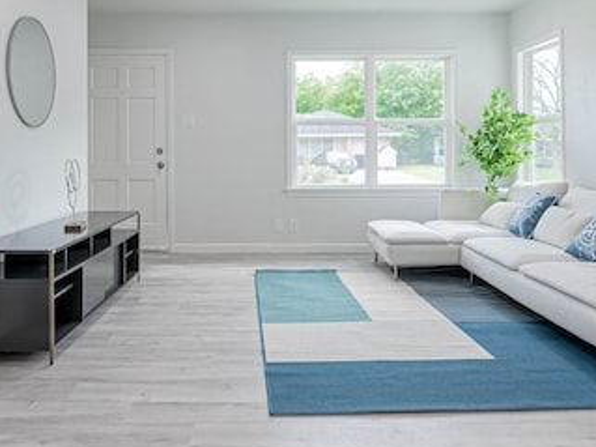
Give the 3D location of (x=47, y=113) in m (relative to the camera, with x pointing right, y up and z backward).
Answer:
(-1.79, 0.78, -4.02)

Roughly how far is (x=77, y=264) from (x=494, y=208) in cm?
371

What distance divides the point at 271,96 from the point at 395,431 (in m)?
4.36

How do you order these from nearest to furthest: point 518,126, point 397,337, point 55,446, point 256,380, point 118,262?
1. point 55,446
2. point 256,380
3. point 397,337
4. point 118,262
5. point 518,126

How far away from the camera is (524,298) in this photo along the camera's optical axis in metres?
3.81

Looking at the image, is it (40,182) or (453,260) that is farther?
(453,260)

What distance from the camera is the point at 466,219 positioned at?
5.78 meters

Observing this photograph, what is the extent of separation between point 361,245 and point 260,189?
4.03ft

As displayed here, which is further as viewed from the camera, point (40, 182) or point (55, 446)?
point (40, 182)

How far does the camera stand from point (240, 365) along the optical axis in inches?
122

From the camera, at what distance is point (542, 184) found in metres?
5.22

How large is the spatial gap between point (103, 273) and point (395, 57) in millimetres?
3942

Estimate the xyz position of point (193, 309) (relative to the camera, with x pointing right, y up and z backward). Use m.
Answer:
(-0.72, -0.57, -4.08)

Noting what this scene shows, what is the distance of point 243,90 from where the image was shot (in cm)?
614

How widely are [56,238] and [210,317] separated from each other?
44.8 inches

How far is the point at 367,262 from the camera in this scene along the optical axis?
583 centimetres

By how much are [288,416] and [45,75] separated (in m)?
2.87

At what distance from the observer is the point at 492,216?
215 inches

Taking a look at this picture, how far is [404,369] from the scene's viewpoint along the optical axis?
10.1 feet

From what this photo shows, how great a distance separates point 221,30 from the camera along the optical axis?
6.05 m

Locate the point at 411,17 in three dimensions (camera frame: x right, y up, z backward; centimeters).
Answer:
(121, 220, -620)

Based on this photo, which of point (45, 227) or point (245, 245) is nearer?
point (45, 227)

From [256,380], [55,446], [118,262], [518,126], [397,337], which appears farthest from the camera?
[518,126]
